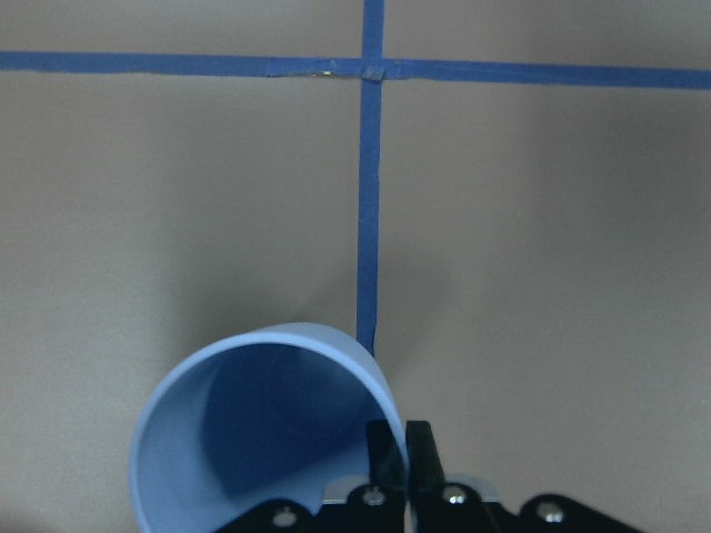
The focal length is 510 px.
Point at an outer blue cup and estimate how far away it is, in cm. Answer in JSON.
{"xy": [260, 416], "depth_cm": 22.9}
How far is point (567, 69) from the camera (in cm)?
25.2
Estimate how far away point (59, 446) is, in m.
0.243
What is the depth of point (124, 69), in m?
0.241
